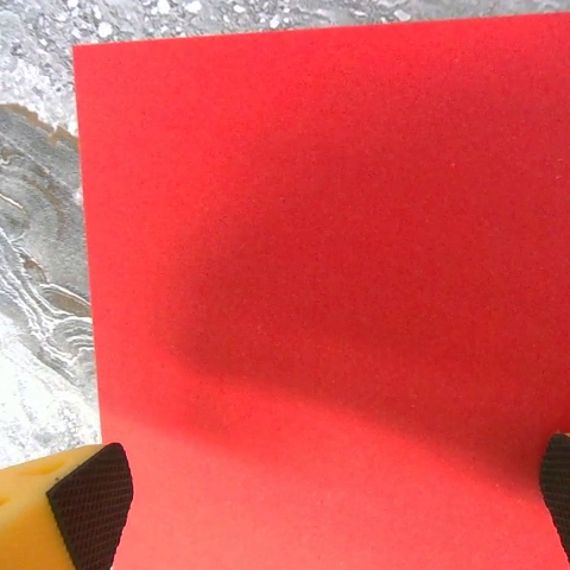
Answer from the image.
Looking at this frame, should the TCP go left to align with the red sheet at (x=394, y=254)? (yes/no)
No
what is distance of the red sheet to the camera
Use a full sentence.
The red sheet lies at roughly 3.7 inches from the camera.
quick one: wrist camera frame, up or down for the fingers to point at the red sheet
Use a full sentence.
In image space, the end effector points at the red sheet after moving up.
